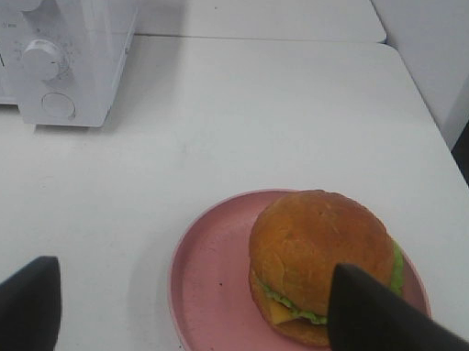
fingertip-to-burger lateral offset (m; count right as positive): 0.084
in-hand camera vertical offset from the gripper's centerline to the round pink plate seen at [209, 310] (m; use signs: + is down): 0.169
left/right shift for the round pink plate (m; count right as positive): 0.012
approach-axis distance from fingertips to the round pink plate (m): 0.212
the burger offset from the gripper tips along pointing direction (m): 0.163
